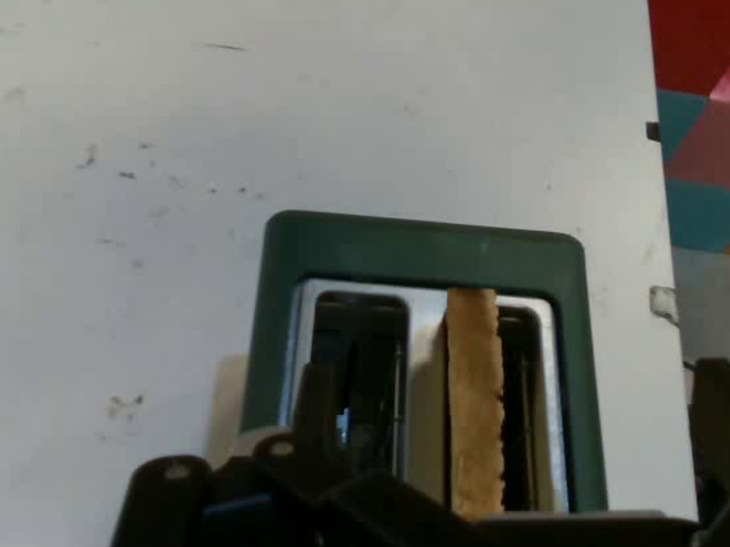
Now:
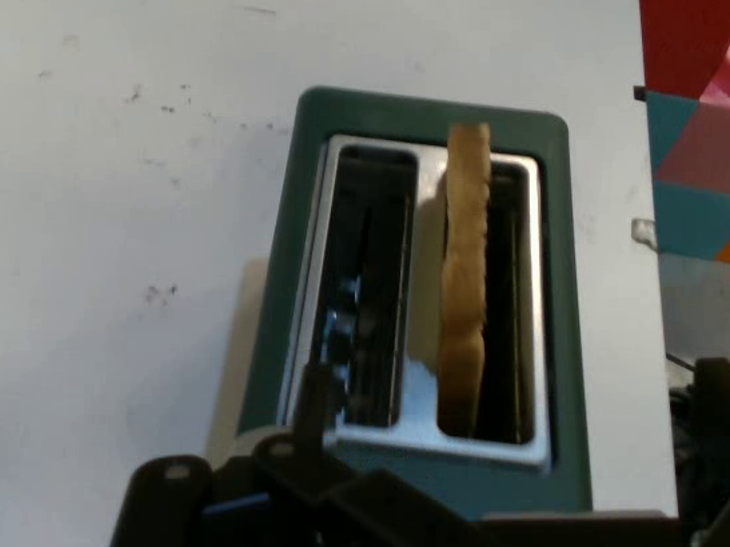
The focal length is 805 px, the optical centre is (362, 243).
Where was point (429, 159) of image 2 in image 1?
[422, 303]
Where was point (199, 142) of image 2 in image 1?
[164, 214]
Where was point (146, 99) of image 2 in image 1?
[102, 164]
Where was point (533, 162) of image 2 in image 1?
[545, 304]
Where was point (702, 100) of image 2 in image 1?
[712, 97]
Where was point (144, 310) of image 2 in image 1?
[106, 427]
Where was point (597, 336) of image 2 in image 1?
[614, 433]
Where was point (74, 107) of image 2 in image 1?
[21, 178]
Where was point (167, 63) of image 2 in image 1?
[126, 118]
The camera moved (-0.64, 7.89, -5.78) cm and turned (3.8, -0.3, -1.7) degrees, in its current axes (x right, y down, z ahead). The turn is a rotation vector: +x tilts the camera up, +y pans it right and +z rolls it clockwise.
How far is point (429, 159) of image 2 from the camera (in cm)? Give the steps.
In image 1: (422, 303)
Lens distortion: small
Corrected for the turn = (422, 303) rotated by (-3.8, 0.3, 1.7) degrees = (424, 359)
Parallax in y = 359 - 159 = 200 px
Pixels from centre = 359 - 243 = 116 px
Depth = (focal length * move down - pixels from centre * move ahead) / parallax = (805 * 7.89 - 116 * (-5.78)) / 200 = (6351.45 - (-670.48)) / 200 = 7021.93 / 200 = 35.1 cm
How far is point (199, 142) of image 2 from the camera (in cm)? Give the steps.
In image 1: (164, 214)
Lens distortion: small
Corrected for the turn = (164, 214) rotated by (-3.8, 0.3, 1.7) degrees = (169, 262)
Parallax in y = 262 - 142 = 120 px
Pixels from centre = 262 - 243 = 19 px
Depth = (focal length * move down - pixels from centre * move ahead) / parallax = (805 * 7.89 - 19 * (-5.78)) / 120 = (6351.45 - (-109.82)) / 120 = 6461.27 / 120 = 53.8 cm
